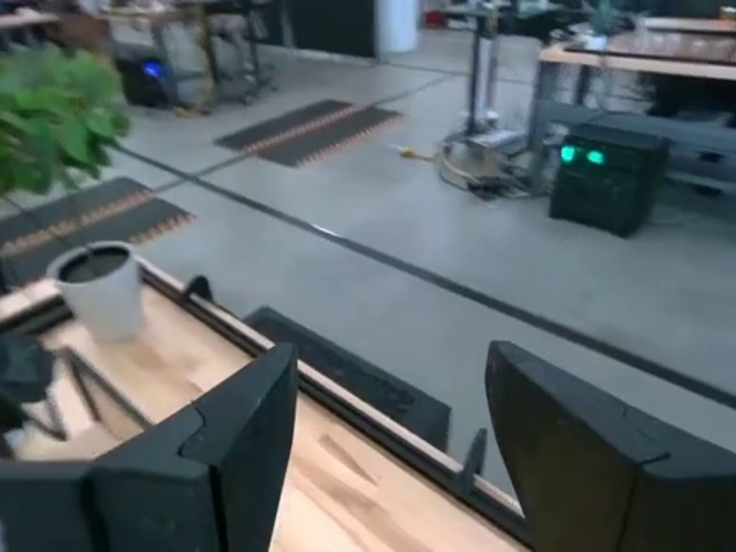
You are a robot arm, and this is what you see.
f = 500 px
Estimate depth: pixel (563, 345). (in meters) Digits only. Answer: 2.1
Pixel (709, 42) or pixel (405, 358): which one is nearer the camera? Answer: pixel (405, 358)
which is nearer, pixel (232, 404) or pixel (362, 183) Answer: pixel (232, 404)
